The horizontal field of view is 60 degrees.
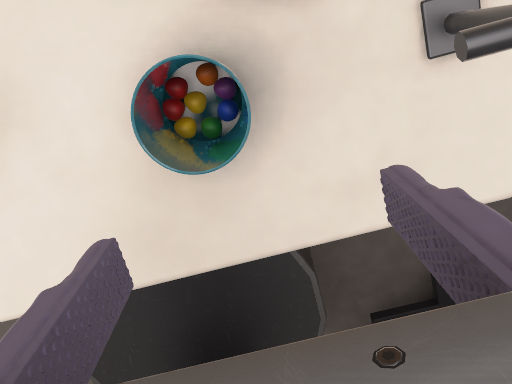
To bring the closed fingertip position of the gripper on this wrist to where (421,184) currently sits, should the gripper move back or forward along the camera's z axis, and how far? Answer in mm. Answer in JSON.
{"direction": "back", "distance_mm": 34}

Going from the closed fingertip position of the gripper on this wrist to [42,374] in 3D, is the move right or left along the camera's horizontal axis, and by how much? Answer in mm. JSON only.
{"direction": "left", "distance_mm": 54}

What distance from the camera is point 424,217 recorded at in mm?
132

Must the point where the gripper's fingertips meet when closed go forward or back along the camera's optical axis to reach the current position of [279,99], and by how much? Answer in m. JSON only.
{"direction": "forward", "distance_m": 0.175}

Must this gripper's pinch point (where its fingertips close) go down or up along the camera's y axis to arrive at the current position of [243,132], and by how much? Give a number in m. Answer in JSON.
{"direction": "up", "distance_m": 0.055}

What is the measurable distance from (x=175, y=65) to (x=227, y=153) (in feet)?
0.241

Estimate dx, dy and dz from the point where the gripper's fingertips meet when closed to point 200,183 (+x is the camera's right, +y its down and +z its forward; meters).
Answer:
(-0.046, -0.023, 0.196)

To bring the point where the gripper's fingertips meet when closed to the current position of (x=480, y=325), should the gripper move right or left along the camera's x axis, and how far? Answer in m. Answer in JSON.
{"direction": "right", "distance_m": 0.035}

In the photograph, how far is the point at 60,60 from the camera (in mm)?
348

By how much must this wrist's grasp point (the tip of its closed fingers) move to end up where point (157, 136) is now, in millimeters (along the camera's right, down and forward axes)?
(-68, -55, 131)

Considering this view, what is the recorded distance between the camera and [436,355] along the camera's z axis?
63 millimetres

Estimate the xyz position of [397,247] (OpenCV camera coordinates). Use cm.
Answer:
(38.9, 15.2, 122.3)

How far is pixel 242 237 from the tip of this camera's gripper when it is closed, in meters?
0.215

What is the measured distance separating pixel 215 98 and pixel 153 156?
8.6 centimetres

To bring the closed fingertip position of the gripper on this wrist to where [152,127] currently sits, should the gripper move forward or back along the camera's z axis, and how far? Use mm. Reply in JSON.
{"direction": "forward", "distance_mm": 129}

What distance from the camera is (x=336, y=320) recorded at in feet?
4.249

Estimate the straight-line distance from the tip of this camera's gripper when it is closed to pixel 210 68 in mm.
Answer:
182

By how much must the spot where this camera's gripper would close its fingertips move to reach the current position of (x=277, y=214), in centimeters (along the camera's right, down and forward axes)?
(2.0, 0.4, 20.7)

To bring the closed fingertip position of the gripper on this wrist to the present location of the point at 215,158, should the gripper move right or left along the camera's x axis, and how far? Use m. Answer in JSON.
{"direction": "left", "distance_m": 0.027}

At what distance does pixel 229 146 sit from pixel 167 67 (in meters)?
0.068
